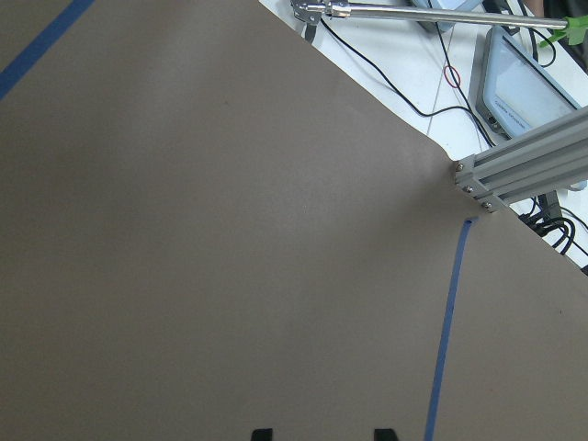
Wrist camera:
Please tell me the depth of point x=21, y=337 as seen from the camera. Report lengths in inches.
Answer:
Approximately 9.1 in
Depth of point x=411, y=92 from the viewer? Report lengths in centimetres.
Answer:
Approximately 65.4 cm
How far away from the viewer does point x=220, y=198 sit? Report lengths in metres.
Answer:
Approximately 0.315 m
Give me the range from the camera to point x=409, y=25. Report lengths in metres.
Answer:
Approximately 0.698 m
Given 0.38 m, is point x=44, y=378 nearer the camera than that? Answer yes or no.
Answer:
Yes
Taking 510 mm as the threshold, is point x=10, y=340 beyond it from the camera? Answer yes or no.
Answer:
No
